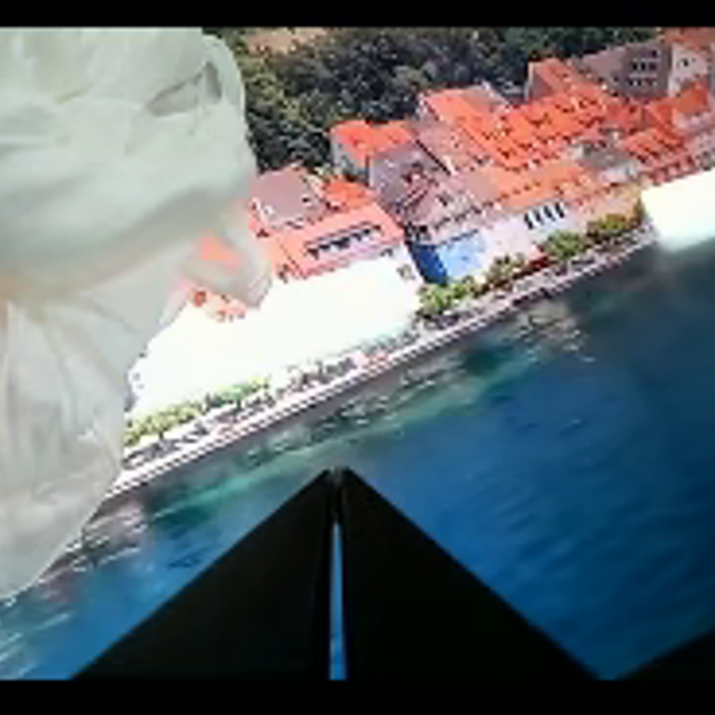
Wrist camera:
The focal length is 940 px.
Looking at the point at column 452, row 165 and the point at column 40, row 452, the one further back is the point at column 452, row 165.
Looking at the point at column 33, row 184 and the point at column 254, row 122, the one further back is the point at column 254, row 122.
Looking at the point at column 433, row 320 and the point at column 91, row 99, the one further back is the point at column 433, row 320.
